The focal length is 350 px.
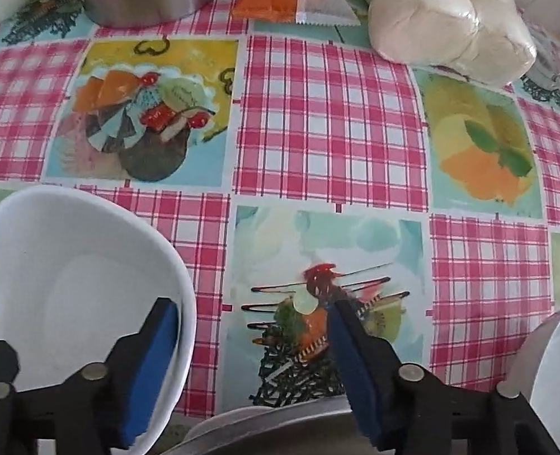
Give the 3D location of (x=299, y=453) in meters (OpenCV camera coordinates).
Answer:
(0.009, 0.087, 0.112)

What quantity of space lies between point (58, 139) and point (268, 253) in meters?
0.152

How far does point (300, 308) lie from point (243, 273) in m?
0.036

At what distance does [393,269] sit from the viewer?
0.627 feet

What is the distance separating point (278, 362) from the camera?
17.1 centimetres

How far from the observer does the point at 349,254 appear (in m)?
0.190

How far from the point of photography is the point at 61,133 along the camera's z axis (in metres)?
0.183

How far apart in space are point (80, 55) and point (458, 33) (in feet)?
0.897

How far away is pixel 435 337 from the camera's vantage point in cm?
18.5

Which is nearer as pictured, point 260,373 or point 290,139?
point 260,373

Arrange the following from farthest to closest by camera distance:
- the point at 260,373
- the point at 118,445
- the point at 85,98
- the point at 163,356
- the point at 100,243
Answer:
the point at 85,98 → the point at 260,373 → the point at 100,243 → the point at 163,356 → the point at 118,445

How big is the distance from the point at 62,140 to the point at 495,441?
249 mm

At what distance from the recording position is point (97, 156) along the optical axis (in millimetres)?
183

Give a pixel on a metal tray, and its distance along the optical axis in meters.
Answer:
(243, 442), 0.110 meters

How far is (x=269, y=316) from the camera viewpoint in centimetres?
17.6

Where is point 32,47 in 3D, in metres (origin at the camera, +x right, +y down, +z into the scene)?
(-0.199, -0.147, 0.198)

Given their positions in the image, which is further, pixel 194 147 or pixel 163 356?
pixel 194 147

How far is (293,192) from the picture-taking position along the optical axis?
19.3cm
